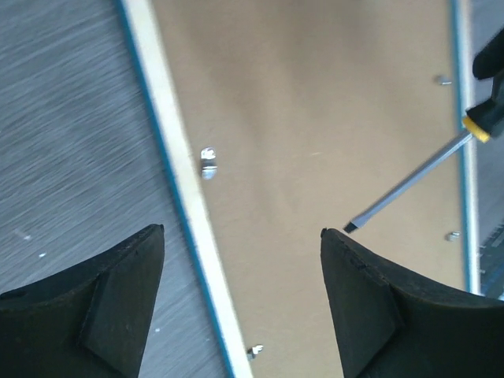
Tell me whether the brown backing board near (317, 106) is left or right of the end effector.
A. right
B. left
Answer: A
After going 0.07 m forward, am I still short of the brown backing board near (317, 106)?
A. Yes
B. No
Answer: A
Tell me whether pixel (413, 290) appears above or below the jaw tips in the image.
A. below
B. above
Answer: A
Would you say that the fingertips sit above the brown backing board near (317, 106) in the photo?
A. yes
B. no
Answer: B
